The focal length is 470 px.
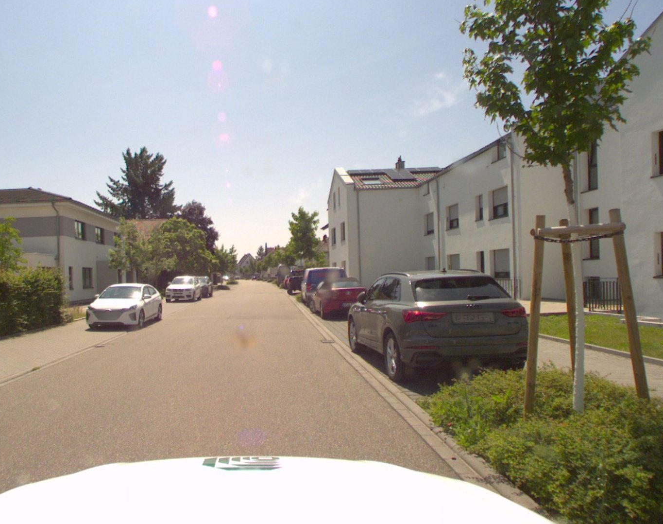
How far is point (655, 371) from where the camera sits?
7.81 metres

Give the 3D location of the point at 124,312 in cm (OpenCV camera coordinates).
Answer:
(-667, 160, 1397)

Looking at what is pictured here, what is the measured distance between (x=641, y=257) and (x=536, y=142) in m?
13.7

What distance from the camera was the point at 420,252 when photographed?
1360 inches

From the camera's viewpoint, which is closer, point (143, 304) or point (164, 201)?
point (143, 304)

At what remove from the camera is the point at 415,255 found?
34839 millimetres

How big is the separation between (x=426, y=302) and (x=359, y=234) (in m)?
27.4

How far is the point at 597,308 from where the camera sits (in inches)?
677

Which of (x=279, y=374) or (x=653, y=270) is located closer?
(x=279, y=374)

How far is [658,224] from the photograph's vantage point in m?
15.8

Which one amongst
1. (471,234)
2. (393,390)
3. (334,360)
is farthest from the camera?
(471,234)

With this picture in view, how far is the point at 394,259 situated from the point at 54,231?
22.6 metres

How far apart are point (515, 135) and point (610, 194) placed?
18.7 m

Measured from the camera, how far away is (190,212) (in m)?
65.8

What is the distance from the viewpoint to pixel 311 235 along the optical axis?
91.6 feet

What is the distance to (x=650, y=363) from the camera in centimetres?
831

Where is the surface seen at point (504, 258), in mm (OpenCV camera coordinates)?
(7745, -120, 24474)

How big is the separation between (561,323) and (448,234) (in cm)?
1680

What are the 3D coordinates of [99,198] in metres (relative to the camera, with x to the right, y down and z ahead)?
(-34.06, -9.22, 63.68)

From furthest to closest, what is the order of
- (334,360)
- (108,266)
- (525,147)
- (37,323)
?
(108,266) > (37,323) > (334,360) > (525,147)

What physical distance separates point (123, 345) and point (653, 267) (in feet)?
50.0

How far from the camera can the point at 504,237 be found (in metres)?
23.9

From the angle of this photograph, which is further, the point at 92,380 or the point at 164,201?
the point at 164,201
